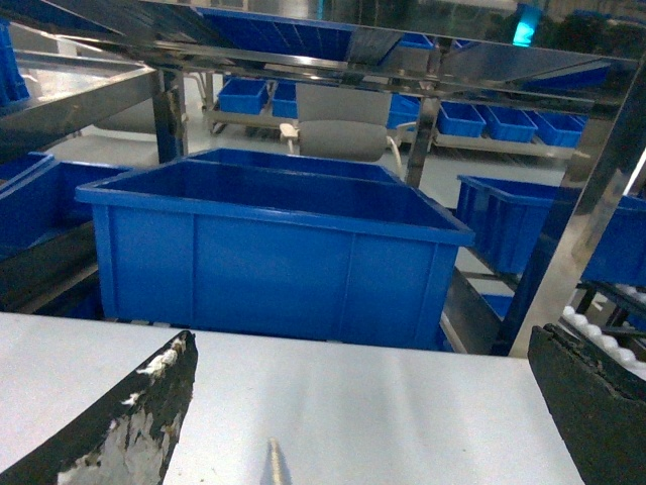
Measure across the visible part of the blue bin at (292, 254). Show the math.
Actual size ≈ 42.4 cm
Endpoints: (96, 233), (451, 272)
Size in pixels = √((451 − 96)² + (272 − 233)²) = 357 px
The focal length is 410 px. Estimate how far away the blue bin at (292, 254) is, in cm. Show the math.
Distance from the camera = focal length × actual size ÷ size in pixels = 410 × 42.4 ÷ 357 = 48.7 cm
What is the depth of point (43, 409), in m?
0.343
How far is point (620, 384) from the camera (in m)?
0.076
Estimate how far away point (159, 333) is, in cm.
42.8
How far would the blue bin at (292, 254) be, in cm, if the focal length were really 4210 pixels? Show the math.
Distance from the camera = focal length × actual size ÷ size in pixels = 4210 × 42.4 ÷ 357 = 500.0 cm
